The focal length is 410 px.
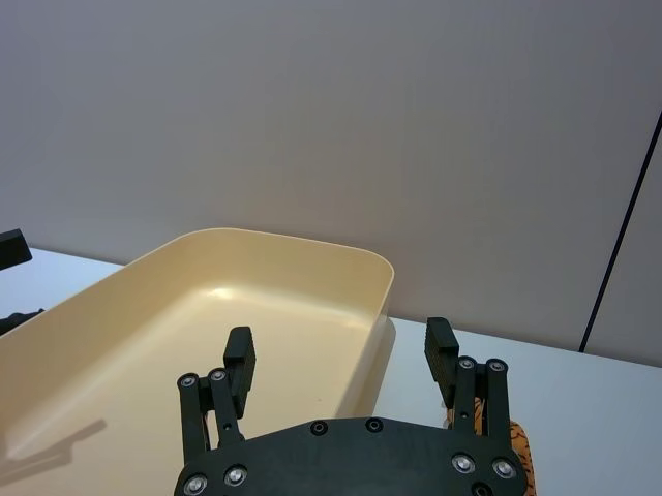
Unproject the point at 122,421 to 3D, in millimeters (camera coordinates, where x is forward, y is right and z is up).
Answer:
(333, -171, -142)

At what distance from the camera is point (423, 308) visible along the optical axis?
451 millimetres

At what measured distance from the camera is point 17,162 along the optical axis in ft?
1.804

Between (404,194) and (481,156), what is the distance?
0.257ft

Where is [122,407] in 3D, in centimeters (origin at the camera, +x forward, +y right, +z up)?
(34.3, -17.6, -13.5)

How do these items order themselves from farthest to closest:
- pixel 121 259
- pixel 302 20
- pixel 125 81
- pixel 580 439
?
pixel 121 259 > pixel 125 81 > pixel 302 20 > pixel 580 439

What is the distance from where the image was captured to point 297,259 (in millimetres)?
456

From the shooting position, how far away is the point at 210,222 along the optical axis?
0.494 m

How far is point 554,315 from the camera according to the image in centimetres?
40.4

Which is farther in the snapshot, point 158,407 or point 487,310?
point 487,310

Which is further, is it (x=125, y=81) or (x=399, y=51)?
(x=125, y=81)

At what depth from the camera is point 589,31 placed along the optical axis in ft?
0.988

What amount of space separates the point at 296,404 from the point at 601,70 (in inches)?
14.29

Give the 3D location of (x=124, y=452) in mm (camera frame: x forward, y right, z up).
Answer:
(311, -158, -157)

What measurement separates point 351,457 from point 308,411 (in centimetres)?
25.4

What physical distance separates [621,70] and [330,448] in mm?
350

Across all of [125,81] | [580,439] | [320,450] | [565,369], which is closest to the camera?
[320,450]

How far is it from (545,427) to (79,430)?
1.249 feet

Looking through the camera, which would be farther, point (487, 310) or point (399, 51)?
point (487, 310)

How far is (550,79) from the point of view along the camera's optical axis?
321 mm

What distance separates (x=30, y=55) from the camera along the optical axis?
1.531ft

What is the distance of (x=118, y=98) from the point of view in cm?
45.7

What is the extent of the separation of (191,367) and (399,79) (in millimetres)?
327
